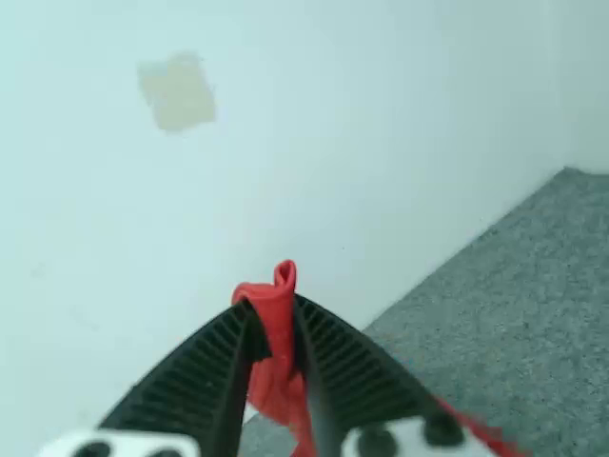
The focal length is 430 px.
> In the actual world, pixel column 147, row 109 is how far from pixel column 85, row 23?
About 7.9cm.
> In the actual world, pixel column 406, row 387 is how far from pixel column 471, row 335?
About 47.7cm.
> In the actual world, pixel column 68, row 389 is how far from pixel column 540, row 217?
About 65.0cm.
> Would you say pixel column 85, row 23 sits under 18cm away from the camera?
No.
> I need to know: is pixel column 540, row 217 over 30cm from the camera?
Yes.
